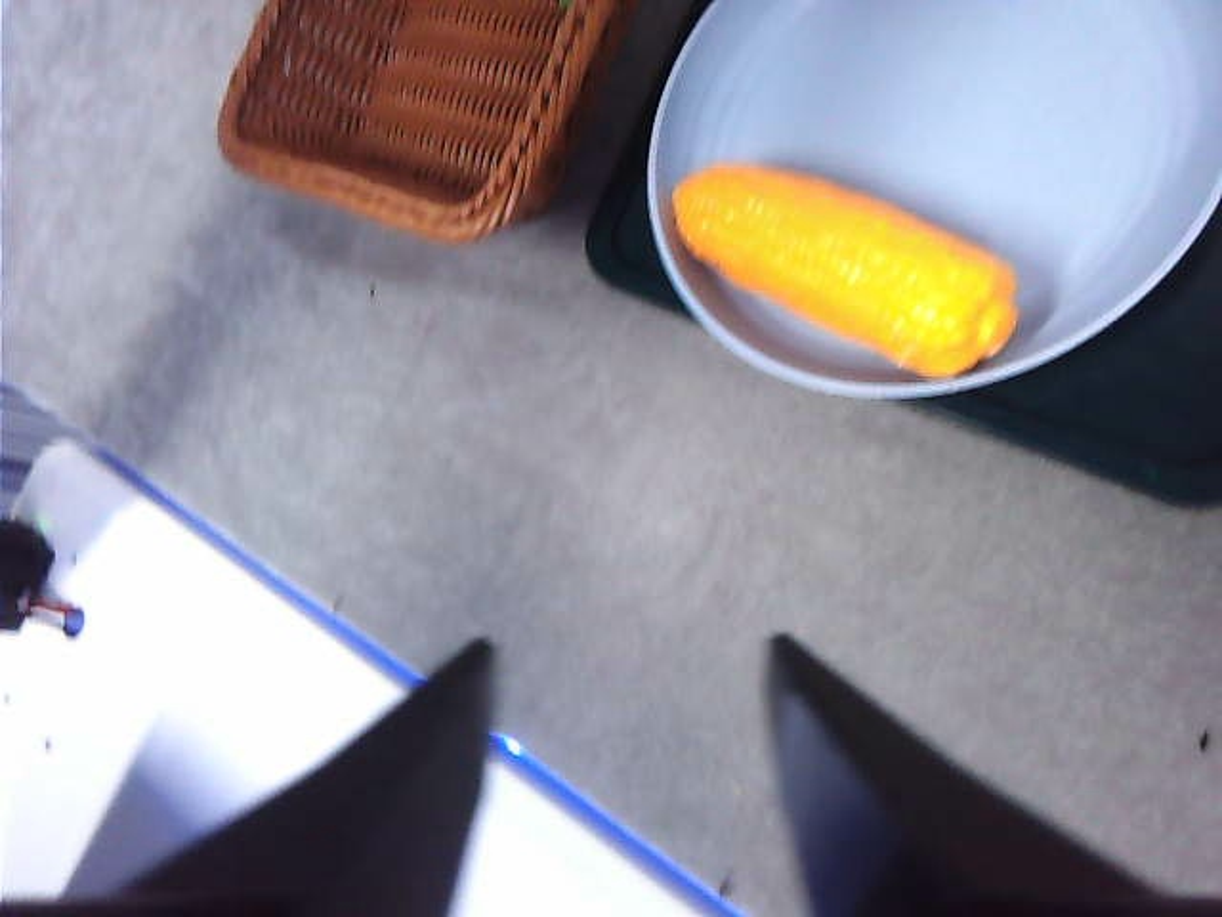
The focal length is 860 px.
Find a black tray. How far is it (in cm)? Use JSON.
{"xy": [1127, 405], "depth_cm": 27.9}
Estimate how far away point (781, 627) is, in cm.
31.9
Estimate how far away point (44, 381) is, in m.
0.554
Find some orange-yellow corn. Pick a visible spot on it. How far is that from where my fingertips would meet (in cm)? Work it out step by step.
Where the fingertips would meet: pixel (633, 662), depth ≈ 12.3 cm
Orange-yellow corn: pixel (860, 266), depth ≈ 28.2 cm
Ahead = object depth - fingertip depth = 28.2 - 12.3 = 15.9 cm
Right of the fingertips ≈ 7.5 cm
Down from the fingertips ≈ -9.2 cm
Distance = √(ahead² + right² + down²) = √(15.9² + 7.5² + (-9.2)²) = 19.8 cm
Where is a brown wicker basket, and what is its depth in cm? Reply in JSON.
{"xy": [422, 115], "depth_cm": 43.9}
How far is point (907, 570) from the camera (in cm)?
30.3
